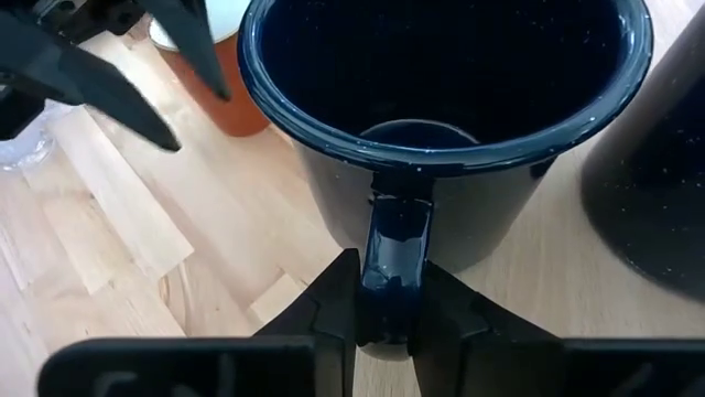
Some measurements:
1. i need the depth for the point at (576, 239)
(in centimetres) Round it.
approx. 29cm
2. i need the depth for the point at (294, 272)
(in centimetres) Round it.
approx. 30cm
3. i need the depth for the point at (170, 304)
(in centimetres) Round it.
approx. 30cm
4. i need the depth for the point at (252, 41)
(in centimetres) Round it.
approx. 10cm
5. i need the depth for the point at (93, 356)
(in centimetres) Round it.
approx. 3cm
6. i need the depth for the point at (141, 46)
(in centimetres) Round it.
approx. 50cm
